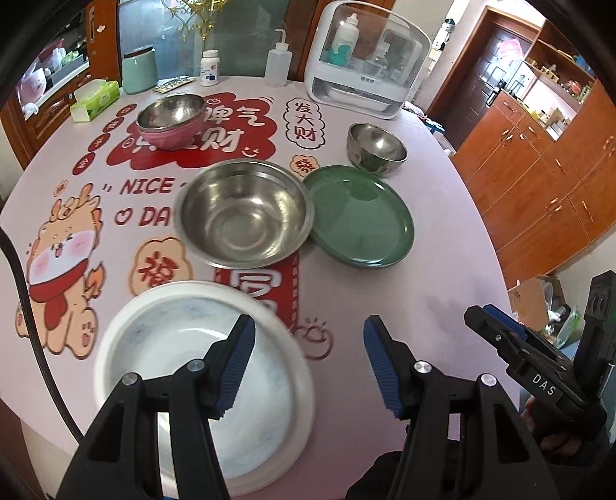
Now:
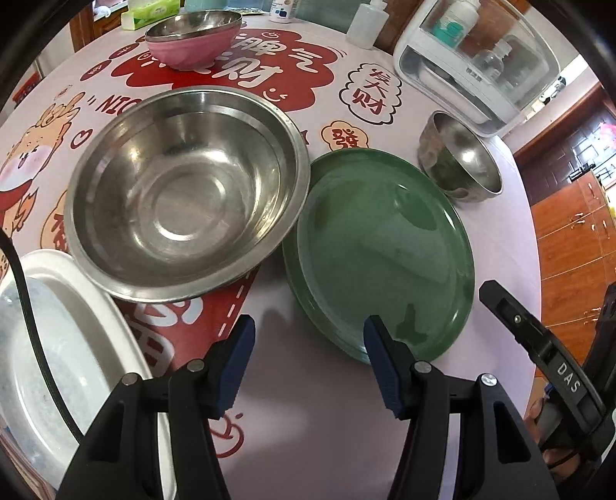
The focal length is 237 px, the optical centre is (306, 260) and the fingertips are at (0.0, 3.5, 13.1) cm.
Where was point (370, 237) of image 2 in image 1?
[342, 215]
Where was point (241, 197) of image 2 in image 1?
[274, 217]
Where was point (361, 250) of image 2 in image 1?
[341, 223]
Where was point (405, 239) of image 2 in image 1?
[361, 208]
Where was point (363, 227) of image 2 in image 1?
[336, 211]
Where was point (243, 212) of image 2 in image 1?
[278, 224]
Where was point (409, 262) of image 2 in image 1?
[368, 219]
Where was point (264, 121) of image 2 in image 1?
[270, 173]
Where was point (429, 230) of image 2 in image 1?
[373, 199]
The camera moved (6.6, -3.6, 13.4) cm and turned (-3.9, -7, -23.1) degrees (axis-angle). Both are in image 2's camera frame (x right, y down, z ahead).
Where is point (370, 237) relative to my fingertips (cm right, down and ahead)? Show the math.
In image 1: (342, 215)
Lens distortion: too large to triangulate
Depth by eye ≈ 17.1 cm
Right of the camera ≈ 4.8 cm
Down from the camera ≈ -1.7 cm
From the fingertips = (right, down, depth) - fingertips = (4.8, -1.7, 17.1) - (0.0, 3.5, 13.1) = (4.8, -5.2, 4.0) cm
Is that point where the fingertips would close? no
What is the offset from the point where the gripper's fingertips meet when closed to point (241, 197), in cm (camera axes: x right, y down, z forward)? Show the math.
In image 1: (274, 217)
Lens distortion: small
Without the rotation = (274, 217) rotated by (3.9, 7, 23.1) degrees = (325, 197)
Shift in x = 325 - 241 = 84 px
Pixels from centre = 325 - 306 = 19 px
Depth = (focal length · move right - pixels from centre · move ahead) / shift = (237 · 6.6 - 19 · 13.4) / 84 = (1564.2 - 254.6) / 84 = 1309.6 / 84 = 15.6 cm
Right of the camera ≈ -4.4 cm
Down from the camera ≈ -4.4 cm
From the fingertips = (right, down, depth) - fingertips = (-4.4, -4.4, 15.6) - (0.0, 3.5, 13.1) = (-4.4, -7.9, 2.5) cm
Is that point where the fingertips would close? no
